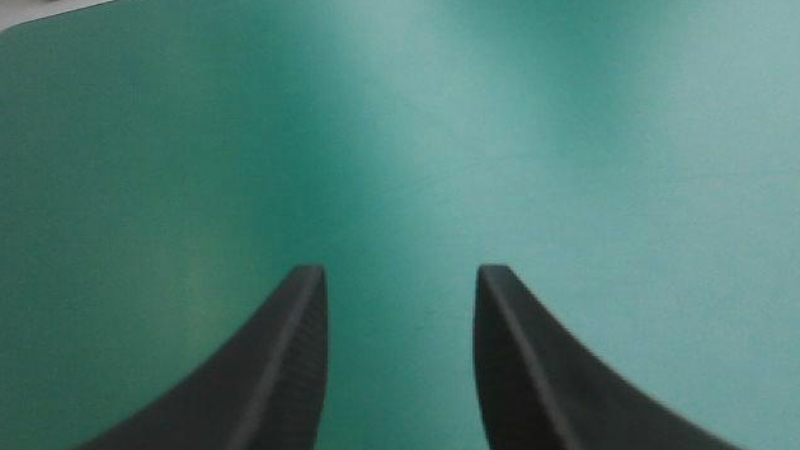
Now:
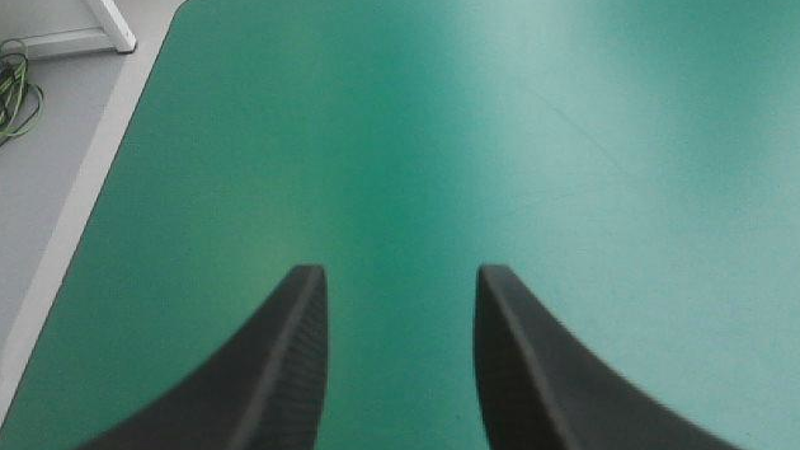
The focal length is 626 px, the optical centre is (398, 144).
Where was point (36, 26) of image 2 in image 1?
out of view
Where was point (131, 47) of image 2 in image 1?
out of view
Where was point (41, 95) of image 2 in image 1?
out of view
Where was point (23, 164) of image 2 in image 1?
out of view
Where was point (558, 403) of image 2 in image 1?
on the gripper
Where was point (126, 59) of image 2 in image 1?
out of view
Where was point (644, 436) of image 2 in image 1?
on the gripper
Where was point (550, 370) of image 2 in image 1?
on the gripper
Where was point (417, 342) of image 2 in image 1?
hidden
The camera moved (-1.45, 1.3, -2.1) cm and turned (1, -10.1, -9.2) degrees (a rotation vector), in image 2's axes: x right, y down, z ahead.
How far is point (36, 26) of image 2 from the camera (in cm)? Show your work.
Match in image 1: out of view, so can't triangulate
Depth ≈ 217.2 cm
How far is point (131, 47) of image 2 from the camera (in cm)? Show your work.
Match in image 1: out of view, so can't triangulate
Depth ≈ 221.1 cm
